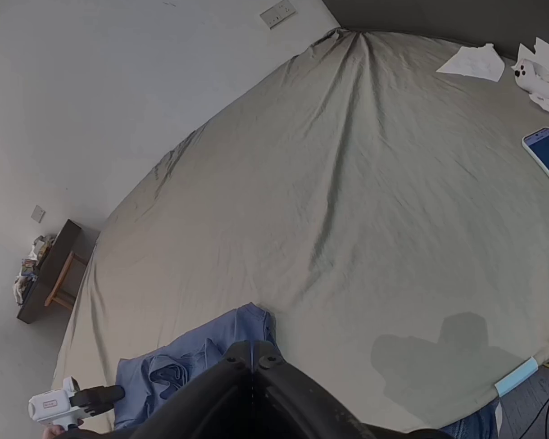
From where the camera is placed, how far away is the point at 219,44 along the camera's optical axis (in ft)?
3.66

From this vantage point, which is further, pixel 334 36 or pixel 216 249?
pixel 334 36

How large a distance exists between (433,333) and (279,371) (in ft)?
0.80

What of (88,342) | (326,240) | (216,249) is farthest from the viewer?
(88,342)

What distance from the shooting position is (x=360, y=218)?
38.5 cm

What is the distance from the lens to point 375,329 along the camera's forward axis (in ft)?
0.90

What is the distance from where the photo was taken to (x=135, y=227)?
103.5 centimetres

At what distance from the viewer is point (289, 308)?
0.36m

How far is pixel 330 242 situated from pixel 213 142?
821mm

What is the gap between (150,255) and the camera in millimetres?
763

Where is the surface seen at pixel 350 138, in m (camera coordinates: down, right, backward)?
(-0.175, 0.163, -0.519)

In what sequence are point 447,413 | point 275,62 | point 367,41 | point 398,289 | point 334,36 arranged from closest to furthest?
point 447,413 → point 398,289 → point 367,41 → point 334,36 → point 275,62

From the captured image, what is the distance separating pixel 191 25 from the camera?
1.02 meters

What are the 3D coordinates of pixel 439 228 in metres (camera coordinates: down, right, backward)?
(0.010, 0.220, -0.296)

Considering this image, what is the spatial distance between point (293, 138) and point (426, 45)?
518 mm

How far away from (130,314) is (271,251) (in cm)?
48.8

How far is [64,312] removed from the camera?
1844mm

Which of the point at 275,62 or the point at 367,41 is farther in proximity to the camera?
the point at 275,62

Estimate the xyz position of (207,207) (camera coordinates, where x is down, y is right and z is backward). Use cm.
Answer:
(-3.5, -18.8, -70.6)

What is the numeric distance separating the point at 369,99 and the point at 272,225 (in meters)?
0.39

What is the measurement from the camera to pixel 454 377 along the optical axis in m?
0.19

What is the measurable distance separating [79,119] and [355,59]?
1493 millimetres

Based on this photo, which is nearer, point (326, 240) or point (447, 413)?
point (447, 413)
